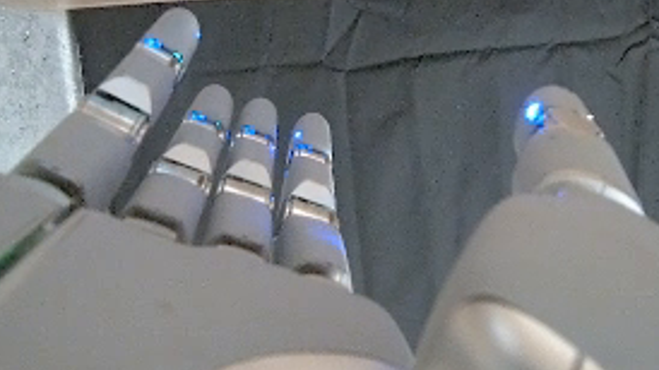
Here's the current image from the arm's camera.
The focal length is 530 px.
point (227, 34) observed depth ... 71.3 cm
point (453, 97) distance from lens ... 70.6 cm
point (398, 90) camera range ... 71.0 cm
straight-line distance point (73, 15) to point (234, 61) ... 24.4 cm
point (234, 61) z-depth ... 72.1 cm
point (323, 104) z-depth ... 72.5 cm
